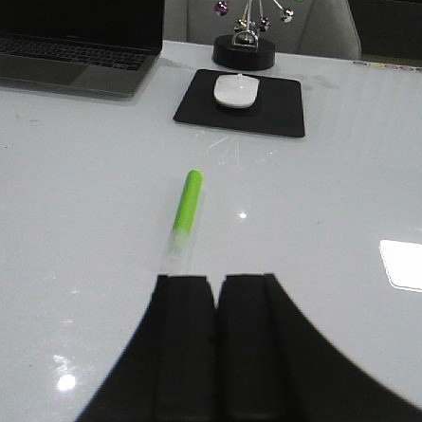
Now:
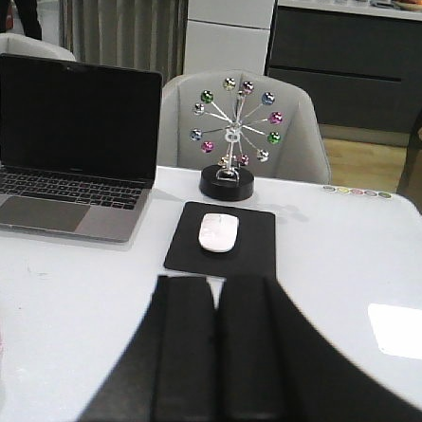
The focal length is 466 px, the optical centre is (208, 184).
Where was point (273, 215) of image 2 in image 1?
[298, 83]
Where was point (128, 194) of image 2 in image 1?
[131, 59]
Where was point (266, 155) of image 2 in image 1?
[290, 14]
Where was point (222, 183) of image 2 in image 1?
[239, 48]
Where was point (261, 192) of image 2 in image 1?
[283, 64]
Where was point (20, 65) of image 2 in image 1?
out of view
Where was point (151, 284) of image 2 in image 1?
[159, 134]
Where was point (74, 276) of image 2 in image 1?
[70, 124]
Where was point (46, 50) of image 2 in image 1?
out of view
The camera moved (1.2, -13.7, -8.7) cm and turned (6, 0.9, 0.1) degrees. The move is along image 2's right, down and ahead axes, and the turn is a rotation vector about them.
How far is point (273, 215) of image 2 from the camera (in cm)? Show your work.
Same point in image 1: (298, 83)
Lens distortion: small
With the camera's turn undone = (298, 83) rotated by (-6, -0.9, -0.1) degrees = (289, 133)
Disparity in y = 133 - 215 = -82 px
Pixels from centre = 133 - 184 = -51 px
Depth = (focal length * move down - pixels from centre * move ahead) / disparity = (466 * (-13.7) - (-51) * (-8.7)) / (-82) = (-6384.2 - 443.7) / (-82) = -6827.9 / (-82) = 83.3 cm
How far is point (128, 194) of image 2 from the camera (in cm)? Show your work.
Same point in image 1: (131, 59)
Lens distortion: small
With the camera's turn undone = (131, 59) rotated by (-6, -0.9, -0.1) degrees = (125, 110)
Disparity in y = 110 - 194 = -84 px
Pixels from centre = 110 - 184 = -74 px
Depth = (focal length * move down - pixels from centre * move ahead) / disparity = (466 * (-13.7) - (-74) * (-8.7)) / (-84) = (-6384.2 - 643.8) / (-84) = -7028 / (-84) = 83.7 cm
